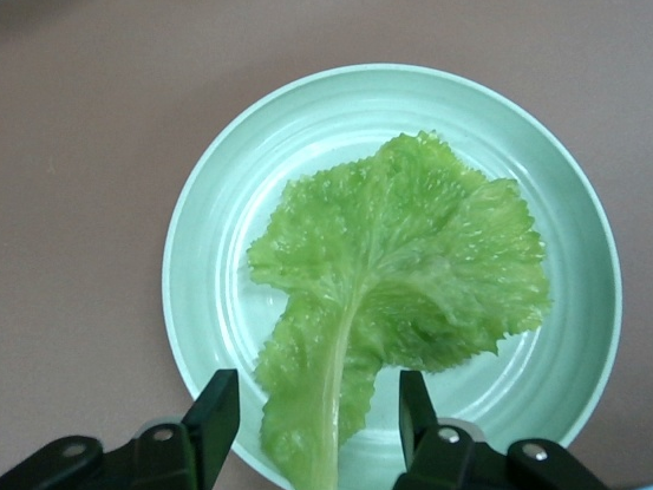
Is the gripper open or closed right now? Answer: open
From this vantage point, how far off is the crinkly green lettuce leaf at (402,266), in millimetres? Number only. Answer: 186
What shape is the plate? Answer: round
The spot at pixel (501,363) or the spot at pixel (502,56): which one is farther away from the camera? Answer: spot at pixel (502,56)
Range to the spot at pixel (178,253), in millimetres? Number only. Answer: 197
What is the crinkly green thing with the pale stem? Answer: a lettuce leaf
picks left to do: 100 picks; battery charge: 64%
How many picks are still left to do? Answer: There are 100 picks left to do.
